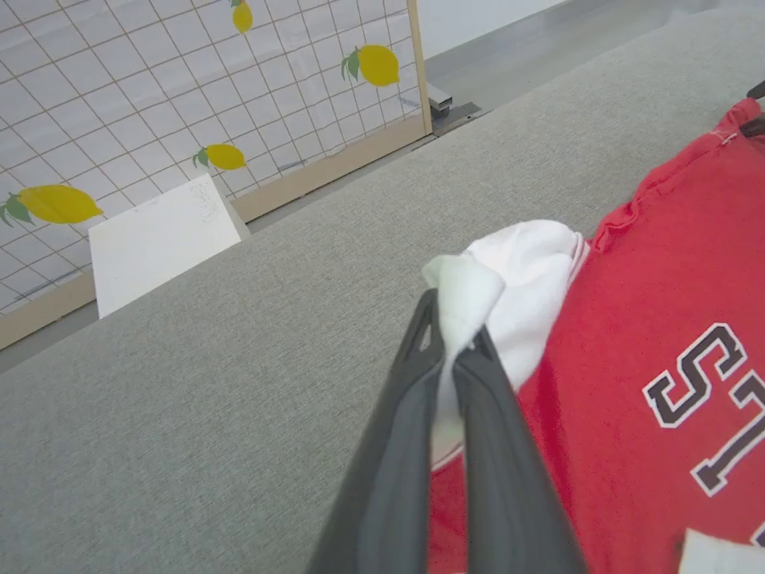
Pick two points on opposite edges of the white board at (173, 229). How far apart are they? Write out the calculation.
Physical size ≈ 23.3 cm
Opposite edges: (93, 275), (226, 200)
Size in the image = √((226 - 93)² + (275 - 200)²) = 153 px
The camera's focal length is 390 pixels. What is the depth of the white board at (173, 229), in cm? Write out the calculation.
Distance = focal length × physical size / size in the image = 390 × 23.3 / 153 = 59.4 cm
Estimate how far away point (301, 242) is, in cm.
29.0
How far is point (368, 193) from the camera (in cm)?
32.1
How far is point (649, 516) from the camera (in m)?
0.163
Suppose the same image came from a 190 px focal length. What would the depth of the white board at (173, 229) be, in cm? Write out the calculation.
Distance = focal length × physical size / size in the image = 190 × 23.3 / 153 = 28.9 cm
